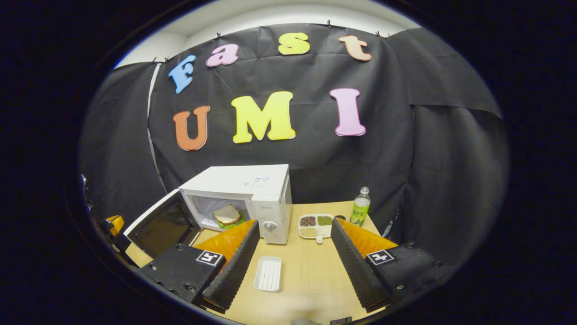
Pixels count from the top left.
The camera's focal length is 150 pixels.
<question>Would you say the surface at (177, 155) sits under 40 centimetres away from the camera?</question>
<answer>No</answer>
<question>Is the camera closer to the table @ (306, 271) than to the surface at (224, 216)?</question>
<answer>Yes</answer>
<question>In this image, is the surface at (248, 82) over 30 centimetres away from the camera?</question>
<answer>Yes</answer>
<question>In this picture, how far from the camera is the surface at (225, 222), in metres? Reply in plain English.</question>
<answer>The surface at (225, 222) sits 0.51 metres from the camera.</answer>
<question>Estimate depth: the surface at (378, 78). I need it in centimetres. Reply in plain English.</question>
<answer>Relative to the camera, the surface at (378, 78) sits at a depth of 56 centimetres.</answer>
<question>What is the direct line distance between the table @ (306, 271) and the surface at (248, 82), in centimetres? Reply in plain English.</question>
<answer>The surface at (248, 82) lies at a distance from the table @ (306, 271) of about 102 centimetres.</answer>
